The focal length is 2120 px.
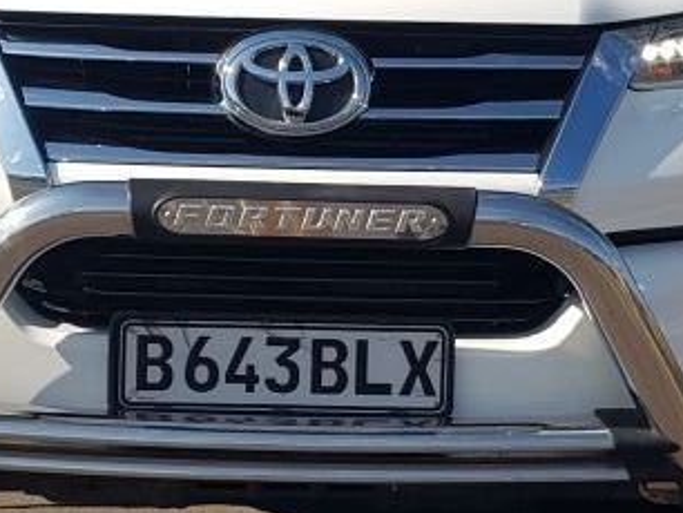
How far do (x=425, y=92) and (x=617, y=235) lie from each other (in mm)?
388

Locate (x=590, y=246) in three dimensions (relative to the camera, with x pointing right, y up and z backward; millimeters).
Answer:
(385, 16, -3279)

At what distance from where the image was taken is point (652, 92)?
350cm

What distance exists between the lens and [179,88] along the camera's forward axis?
3.39m

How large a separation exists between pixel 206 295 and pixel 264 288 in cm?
9

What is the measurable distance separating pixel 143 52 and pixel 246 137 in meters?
0.22

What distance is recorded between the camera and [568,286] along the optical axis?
3373 mm

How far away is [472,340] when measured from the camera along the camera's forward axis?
339cm

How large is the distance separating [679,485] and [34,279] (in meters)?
1.10

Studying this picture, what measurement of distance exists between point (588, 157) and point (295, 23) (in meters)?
0.52

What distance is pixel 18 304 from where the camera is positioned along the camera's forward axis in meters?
3.32

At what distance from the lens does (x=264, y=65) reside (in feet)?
11.1

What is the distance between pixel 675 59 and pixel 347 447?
87 centimetres

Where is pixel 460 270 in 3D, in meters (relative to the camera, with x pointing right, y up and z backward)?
(0.19, -0.02, -3.40)

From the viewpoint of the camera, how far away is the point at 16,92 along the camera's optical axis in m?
3.37

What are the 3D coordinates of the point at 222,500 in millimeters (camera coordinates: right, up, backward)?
(-211, -431, -3741)

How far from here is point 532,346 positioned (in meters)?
3.35

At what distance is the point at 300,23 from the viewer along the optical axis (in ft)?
11.2
